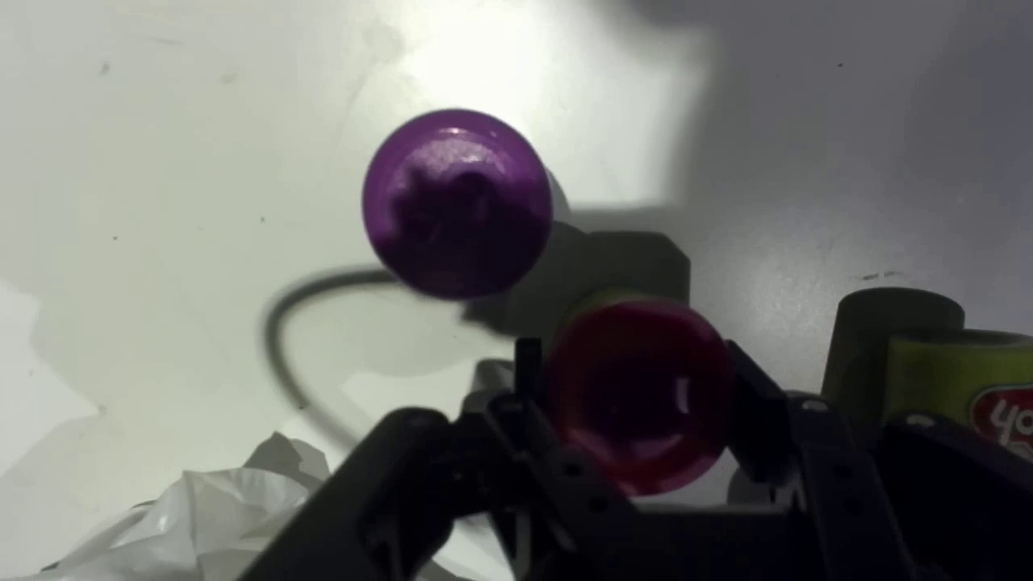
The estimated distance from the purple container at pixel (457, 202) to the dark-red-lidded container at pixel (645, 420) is 7.1 centimeters.
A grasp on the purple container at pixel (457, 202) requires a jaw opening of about 4.5 centimeters.
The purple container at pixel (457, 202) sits 13.6 centimeters from the camera.
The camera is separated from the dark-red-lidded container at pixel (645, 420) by 14.7 centimeters.
